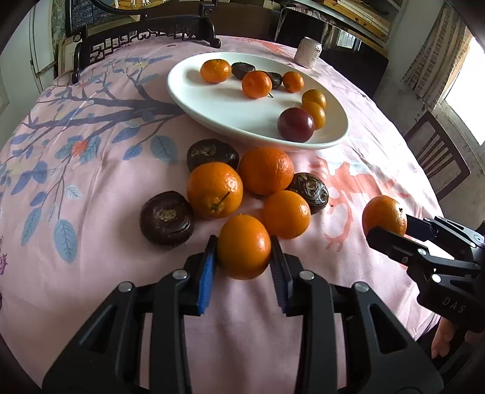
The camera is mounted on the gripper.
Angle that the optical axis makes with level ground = 58 degrees
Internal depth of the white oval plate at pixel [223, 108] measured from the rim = 30 millimeters
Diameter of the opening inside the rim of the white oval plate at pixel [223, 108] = 245 millimeters
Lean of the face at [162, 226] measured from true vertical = 87 degrees
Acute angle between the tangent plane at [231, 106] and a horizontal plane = 1 degree
